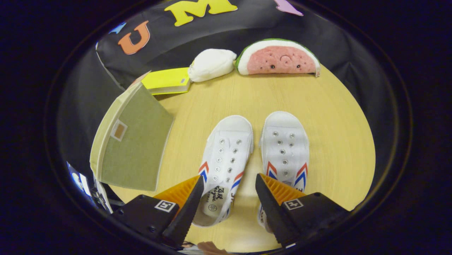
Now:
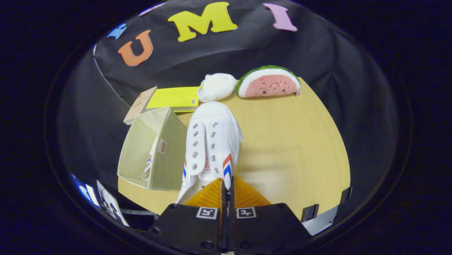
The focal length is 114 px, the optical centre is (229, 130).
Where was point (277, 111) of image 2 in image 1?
[291, 92]
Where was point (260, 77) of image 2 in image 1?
[265, 47]
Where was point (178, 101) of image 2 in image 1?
[168, 82]
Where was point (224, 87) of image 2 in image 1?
[220, 62]
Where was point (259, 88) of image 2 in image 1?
[264, 61]
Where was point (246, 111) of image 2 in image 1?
[248, 90]
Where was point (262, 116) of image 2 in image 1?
[270, 97]
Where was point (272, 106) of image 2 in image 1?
[285, 85]
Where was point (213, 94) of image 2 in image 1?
[205, 70]
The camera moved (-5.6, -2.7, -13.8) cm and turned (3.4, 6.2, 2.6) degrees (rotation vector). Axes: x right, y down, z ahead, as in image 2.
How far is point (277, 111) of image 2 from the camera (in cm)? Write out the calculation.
Same point in image 1: (291, 92)
Lens distortion: too large to triangulate
Depth ≈ 44.4 cm
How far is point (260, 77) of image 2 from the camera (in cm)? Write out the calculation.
Same point in image 1: (265, 47)
Lens distortion: too large to triangulate
Depth ≈ 40.2 cm
